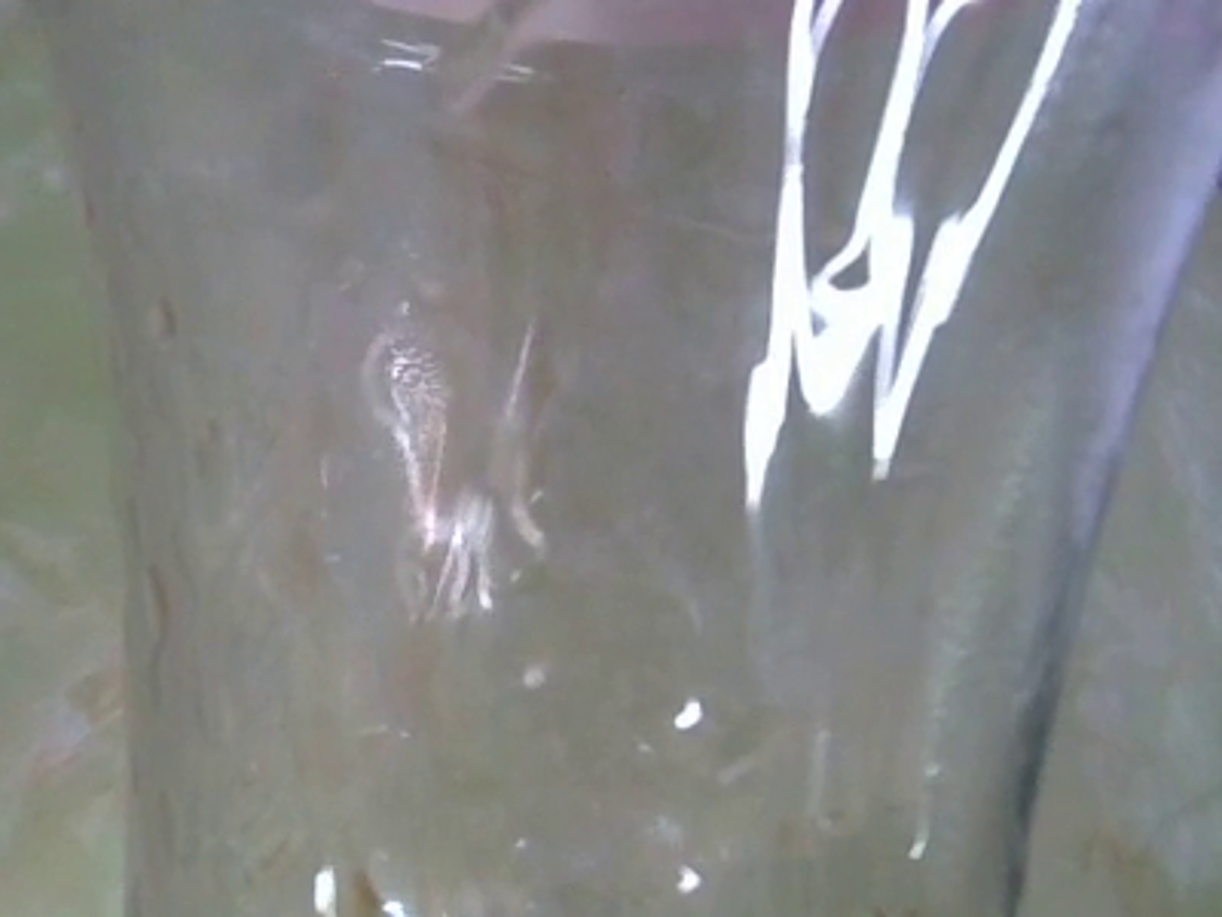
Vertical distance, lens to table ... 21.0 cm
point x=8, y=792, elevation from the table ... 0.0 cm
